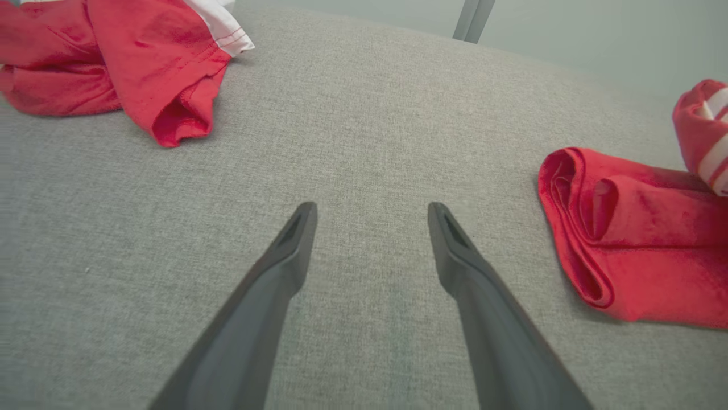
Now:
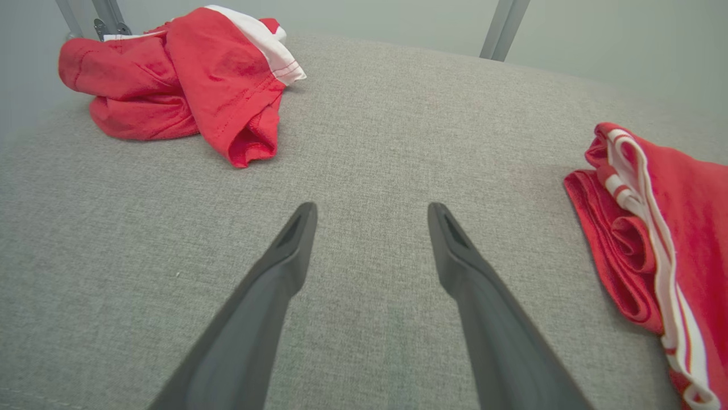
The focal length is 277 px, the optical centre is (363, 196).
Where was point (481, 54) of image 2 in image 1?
[454, 35]
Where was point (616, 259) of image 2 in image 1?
[579, 243]
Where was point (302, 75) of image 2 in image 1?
[250, 45]
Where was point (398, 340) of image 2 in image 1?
[342, 338]
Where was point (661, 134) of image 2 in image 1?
[625, 118]
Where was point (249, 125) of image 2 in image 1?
[179, 98]
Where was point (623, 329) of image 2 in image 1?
[581, 318]
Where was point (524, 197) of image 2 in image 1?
[485, 180]
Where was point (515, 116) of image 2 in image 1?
[480, 96]
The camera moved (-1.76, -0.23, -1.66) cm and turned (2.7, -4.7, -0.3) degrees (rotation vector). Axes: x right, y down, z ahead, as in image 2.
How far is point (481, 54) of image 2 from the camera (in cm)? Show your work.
Same point in image 1: (454, 35)
Lens distortion: small
Corrected for the turn = (454, 35) rotated by (-2.7, 4.7, 0.3) degrees = (478, 48)
Shift in y = 48 - 54 = -6 px, too small to triangulate
Depth by eye ≈ 69.5 cm
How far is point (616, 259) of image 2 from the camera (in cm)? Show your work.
Same point in image 1: (579, 243)
Lens distortion: too large to triangulate
Depth by eye ≈ 16.2 cm
